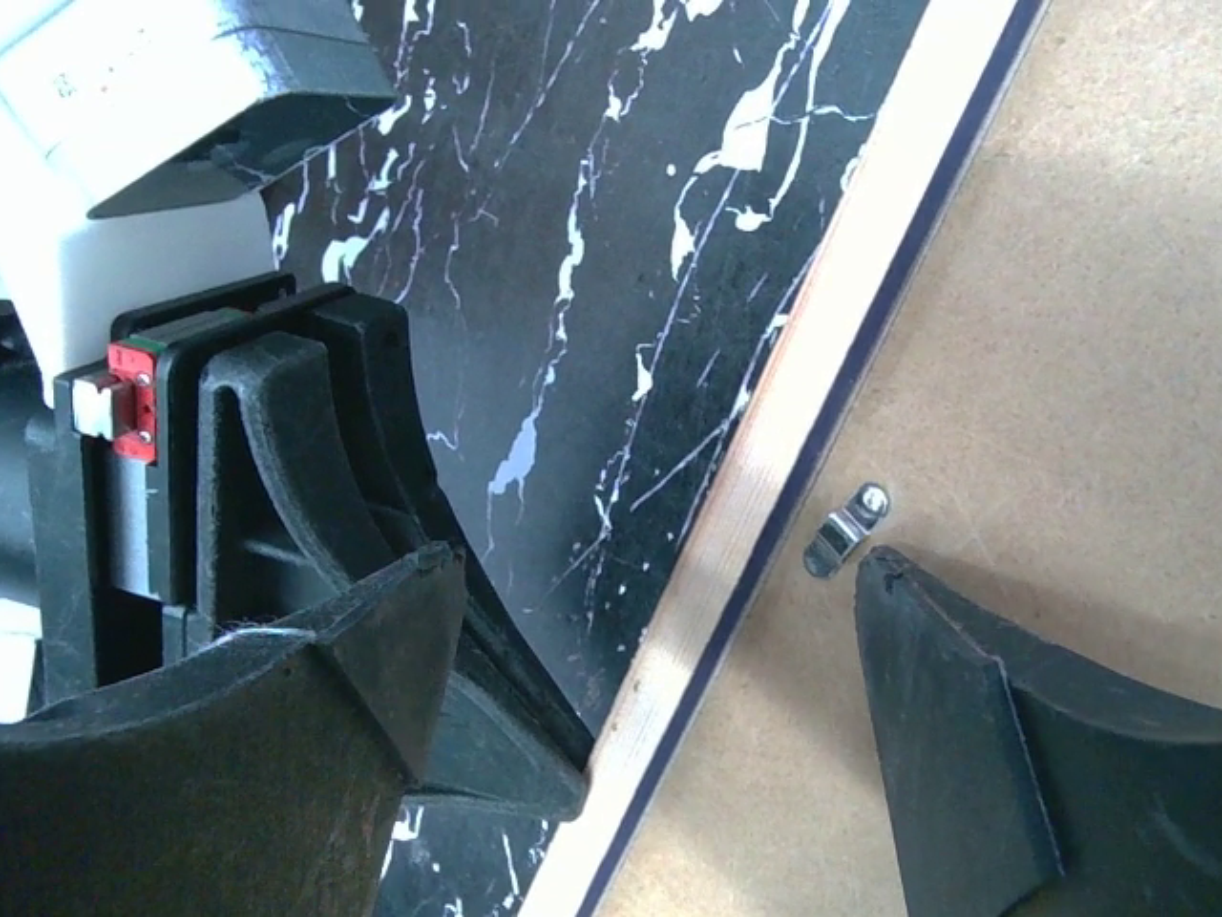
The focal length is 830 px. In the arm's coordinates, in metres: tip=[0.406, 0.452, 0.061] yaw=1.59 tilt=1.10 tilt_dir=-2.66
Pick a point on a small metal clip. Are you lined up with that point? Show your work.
Small metal clip: at (848, 524)
Spot straight below the gripper: (734, 558)
Gap right in the image ≈ 0.023 m
Gap up in the image ≈ 0.007 m
Image right, in the arm's axes = (cos(yaw), sin(yaw)) = (cos(1.59), sin(1.59)) = (-0.019, 1.000)
Image up, in the arm's axes = (-sin(yaw), cos(yaw)) = (-1.000, -0.019)
Move = gap right · image right + gap up · image up = 0.023 · (-0.019, 1.000) + 0.007 · (-1.000, -0.019) = (-0.007, 0.023) m
Target = tip + move = (0.406, 0.452) + (-0.007, 0.023) = (0.399, 0.475) m
Distance to move = √((-0.007)² + 0.023²) = 0.024 m
Lined up (within 0.02 m)? 0.024 ≥ 0.02, so no
